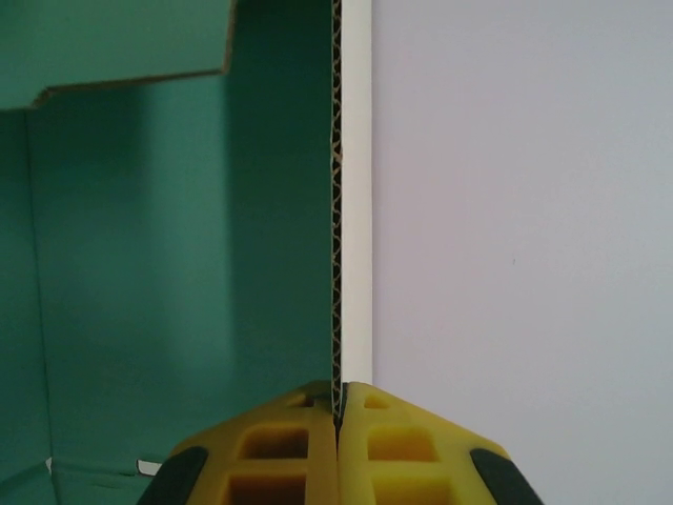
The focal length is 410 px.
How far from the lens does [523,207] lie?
47.5 centimetres

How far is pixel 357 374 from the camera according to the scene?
0.503m

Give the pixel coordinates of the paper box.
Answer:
(158,264)

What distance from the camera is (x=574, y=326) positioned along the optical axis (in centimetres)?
47.8

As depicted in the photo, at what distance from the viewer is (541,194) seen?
465 millimetres

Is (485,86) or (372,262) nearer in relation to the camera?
(485,86)

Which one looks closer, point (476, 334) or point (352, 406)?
point (352, 406)

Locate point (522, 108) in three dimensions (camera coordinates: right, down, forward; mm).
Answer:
(205, -160, 457)

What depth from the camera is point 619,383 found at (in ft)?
1.550

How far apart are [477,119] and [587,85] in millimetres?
113

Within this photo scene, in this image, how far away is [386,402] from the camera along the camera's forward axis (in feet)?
0.264

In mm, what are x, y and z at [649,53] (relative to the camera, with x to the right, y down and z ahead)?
(313, -200, 410)

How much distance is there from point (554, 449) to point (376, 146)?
0.445m

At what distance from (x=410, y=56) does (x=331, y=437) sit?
19.89 inches

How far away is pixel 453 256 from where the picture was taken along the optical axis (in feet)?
1.682

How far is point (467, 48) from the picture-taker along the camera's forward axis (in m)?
0.466

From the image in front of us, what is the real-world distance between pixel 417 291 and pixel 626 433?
0.293 meters

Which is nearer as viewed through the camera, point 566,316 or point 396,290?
point 566,316
